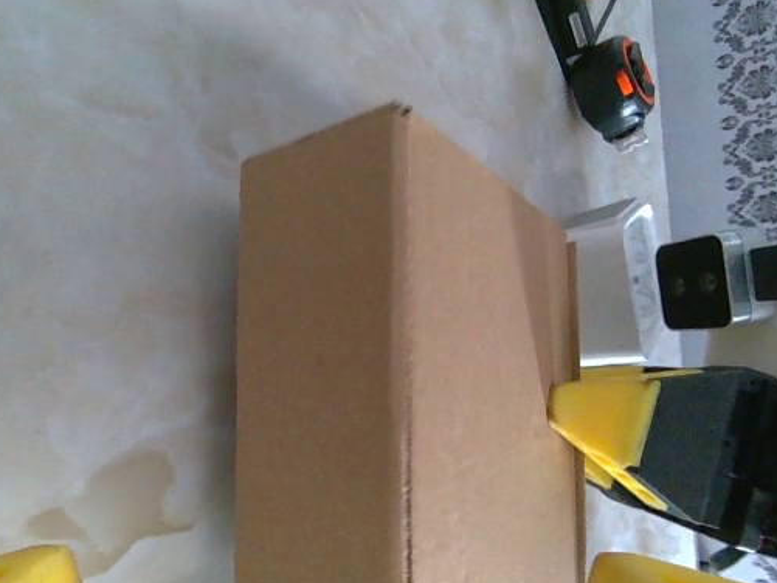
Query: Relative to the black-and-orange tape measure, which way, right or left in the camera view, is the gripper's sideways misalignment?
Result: left
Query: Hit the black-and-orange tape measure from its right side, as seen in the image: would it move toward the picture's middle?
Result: yes
